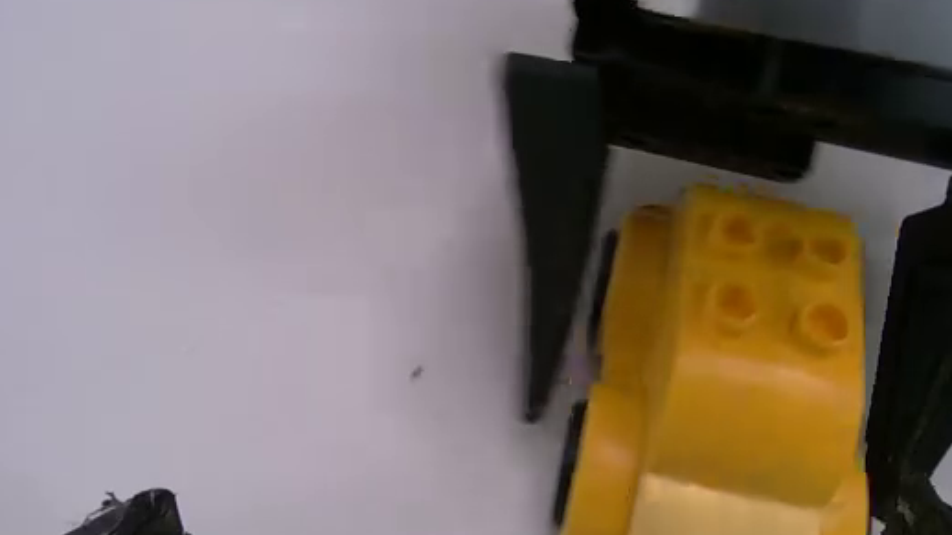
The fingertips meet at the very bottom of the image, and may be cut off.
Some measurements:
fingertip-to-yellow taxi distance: 45mm
